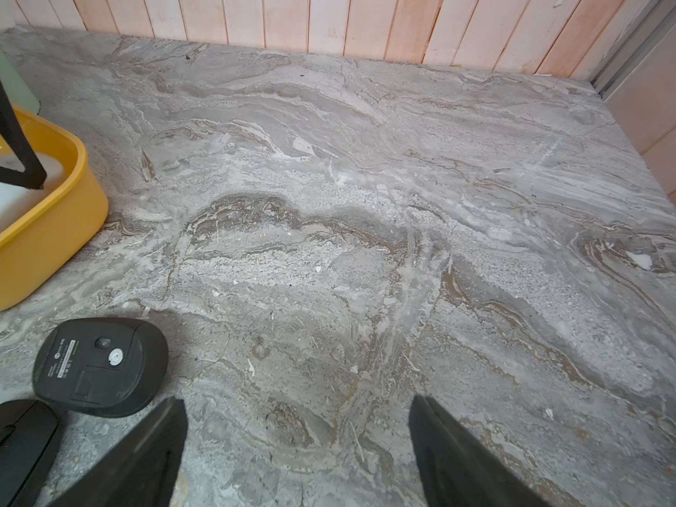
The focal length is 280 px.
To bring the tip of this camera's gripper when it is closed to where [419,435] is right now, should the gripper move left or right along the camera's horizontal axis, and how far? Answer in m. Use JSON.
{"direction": "right", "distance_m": 0.038}

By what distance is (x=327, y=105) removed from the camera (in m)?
0.399

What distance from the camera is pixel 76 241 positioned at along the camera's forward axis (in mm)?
222

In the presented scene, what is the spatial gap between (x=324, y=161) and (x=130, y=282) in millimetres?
238

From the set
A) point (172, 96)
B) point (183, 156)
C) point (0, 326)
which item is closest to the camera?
point (0, 326)

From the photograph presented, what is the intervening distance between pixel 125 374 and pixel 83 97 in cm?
39.7

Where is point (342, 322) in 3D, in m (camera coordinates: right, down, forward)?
(0.002, 0.055, 0.245)

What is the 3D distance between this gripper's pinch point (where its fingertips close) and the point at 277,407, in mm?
128

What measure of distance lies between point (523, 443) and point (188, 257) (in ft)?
0.984

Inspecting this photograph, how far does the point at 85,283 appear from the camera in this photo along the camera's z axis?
0.226m

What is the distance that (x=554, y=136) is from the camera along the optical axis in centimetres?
41.6

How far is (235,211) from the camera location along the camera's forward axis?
0.287 m

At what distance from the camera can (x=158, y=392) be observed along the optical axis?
0.647 ft

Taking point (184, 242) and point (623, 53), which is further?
point (623, 53)

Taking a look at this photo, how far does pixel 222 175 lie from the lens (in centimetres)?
31.0

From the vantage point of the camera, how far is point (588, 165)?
0.393m

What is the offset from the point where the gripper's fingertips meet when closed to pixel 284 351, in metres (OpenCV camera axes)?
(-0.032, 0.024, 0.131)

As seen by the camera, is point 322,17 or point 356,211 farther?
point 322,17

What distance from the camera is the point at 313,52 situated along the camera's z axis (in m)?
0.472

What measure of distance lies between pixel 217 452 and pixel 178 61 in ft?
1.659

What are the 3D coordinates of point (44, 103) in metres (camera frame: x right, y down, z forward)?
(-0.405, -0.193, 0.336)

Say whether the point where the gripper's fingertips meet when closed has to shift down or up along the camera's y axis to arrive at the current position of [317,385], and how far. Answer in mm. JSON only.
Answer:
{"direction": "down", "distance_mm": 45}

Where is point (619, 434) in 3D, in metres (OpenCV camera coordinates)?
(0.199, 0.121, 0.236)

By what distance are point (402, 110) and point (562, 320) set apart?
0.970 feet

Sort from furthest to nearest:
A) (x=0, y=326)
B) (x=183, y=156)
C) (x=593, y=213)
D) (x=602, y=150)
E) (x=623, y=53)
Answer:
(x=623, y=53) > (x=602, y=150) > (x=593, y=213) > (x=183, y=156) > (x=0, y=326)

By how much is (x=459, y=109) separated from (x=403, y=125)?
0.094 metres

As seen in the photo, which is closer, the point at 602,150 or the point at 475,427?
the point at 475,427
